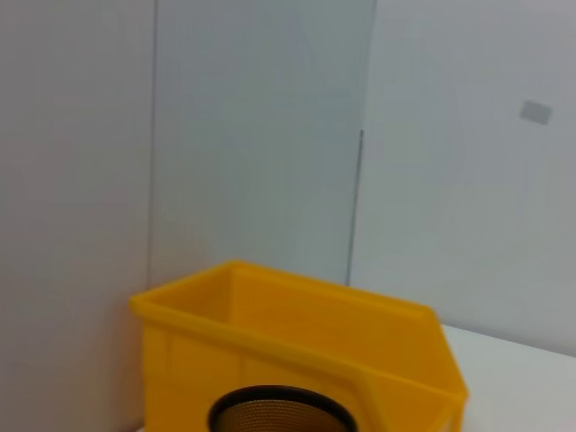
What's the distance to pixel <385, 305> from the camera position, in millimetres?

542 millimetres

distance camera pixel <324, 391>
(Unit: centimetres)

43.6 centimetres

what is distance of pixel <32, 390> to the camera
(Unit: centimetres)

45.2 centimetres

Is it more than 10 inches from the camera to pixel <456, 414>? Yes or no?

Yes

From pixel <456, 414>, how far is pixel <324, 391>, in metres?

0.132 metres

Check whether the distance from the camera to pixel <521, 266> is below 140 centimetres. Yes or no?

Yes

